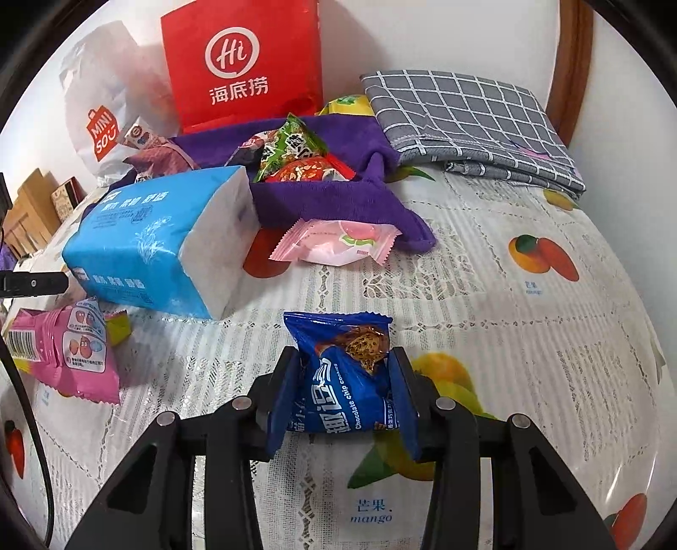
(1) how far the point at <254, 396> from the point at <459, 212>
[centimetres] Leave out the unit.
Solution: 21
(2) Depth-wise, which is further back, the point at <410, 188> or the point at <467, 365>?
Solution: point at <410, 188>
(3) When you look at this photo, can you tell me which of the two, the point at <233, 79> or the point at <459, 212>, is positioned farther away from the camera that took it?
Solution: point at <233, 79>
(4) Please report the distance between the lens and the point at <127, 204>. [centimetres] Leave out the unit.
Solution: 13
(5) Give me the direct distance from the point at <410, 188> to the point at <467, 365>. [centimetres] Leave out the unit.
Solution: 17
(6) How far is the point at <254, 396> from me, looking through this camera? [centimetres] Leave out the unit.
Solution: 8
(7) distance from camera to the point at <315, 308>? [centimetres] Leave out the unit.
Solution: 15
